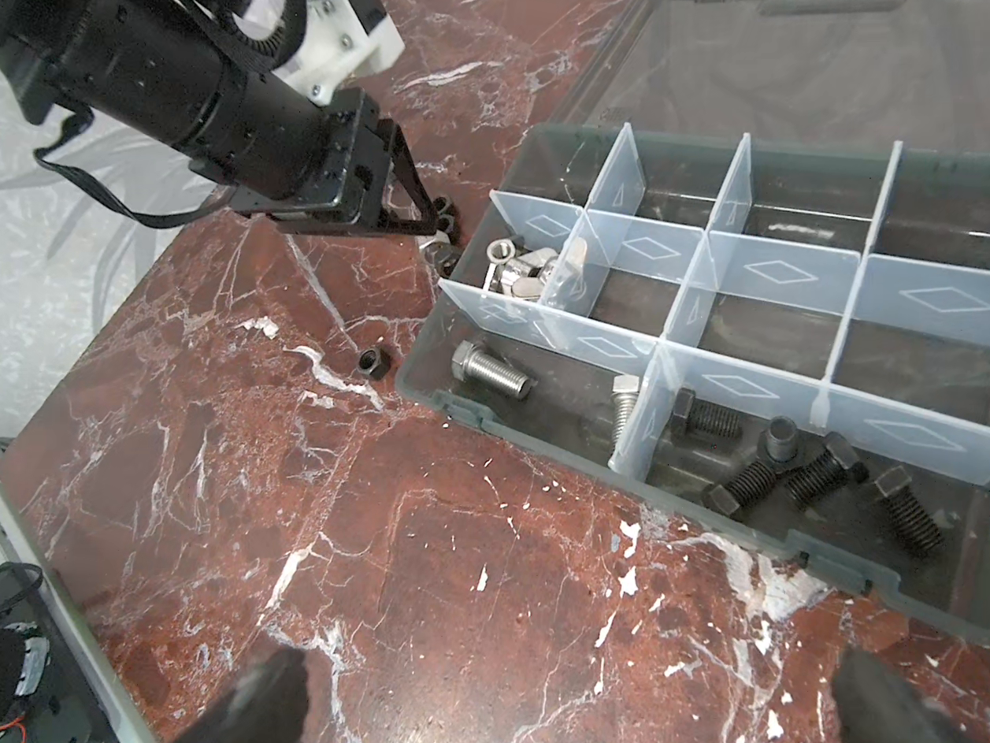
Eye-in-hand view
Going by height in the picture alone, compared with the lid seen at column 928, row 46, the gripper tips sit lower.
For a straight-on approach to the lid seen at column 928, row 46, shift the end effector 23.7 centimeters to the right and 10.8 centimeters up.
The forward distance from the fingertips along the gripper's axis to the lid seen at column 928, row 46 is 32.7 centimeters.
